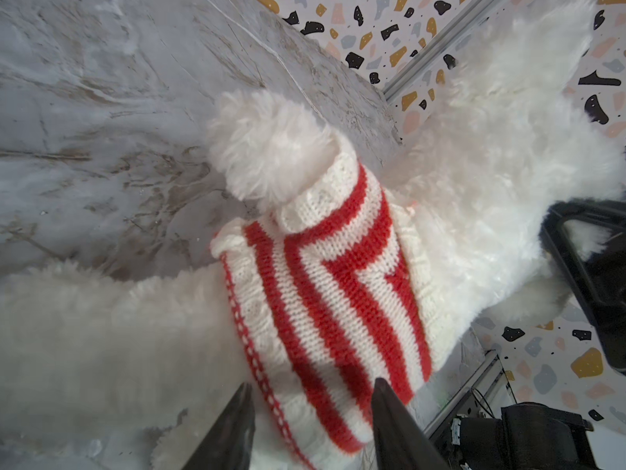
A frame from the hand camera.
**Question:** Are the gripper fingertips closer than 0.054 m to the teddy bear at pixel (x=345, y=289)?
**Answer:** Yes.

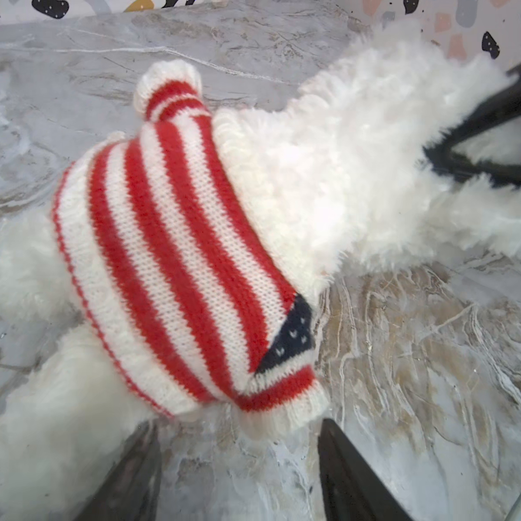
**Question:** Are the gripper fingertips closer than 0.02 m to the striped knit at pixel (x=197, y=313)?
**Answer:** No.

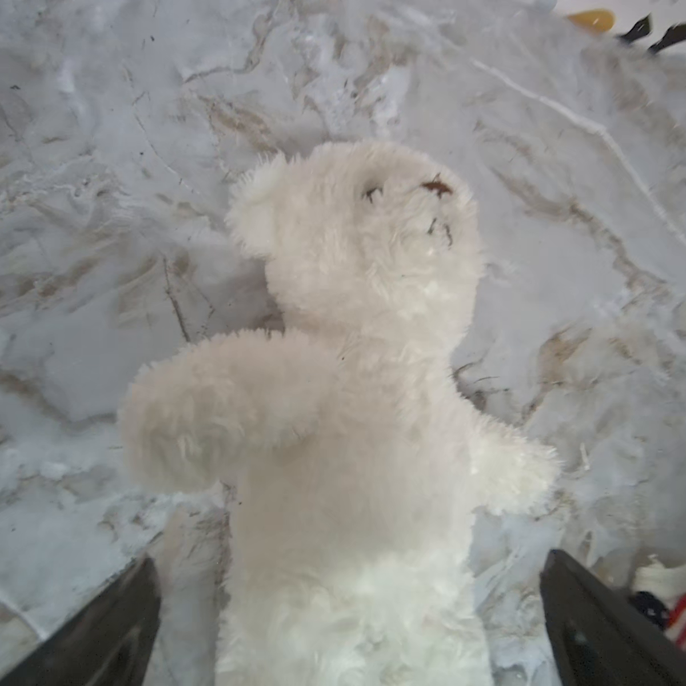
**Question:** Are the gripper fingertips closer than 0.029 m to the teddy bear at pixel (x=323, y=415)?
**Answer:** No.

